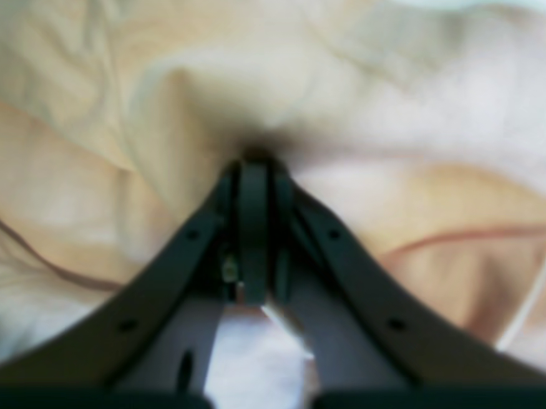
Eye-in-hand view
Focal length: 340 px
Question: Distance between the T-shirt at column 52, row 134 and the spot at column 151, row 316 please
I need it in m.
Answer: Roughly 0.097 m

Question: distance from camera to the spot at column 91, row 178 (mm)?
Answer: Roughly 121 mm

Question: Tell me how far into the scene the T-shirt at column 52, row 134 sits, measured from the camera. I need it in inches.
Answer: Roughly 4.8 in

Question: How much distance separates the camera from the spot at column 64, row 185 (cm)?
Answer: Roughly 12.1 cm

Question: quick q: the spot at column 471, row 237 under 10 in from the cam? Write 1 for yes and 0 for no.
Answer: 1

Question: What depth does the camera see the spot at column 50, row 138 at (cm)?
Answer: Roughly 12.2 cm

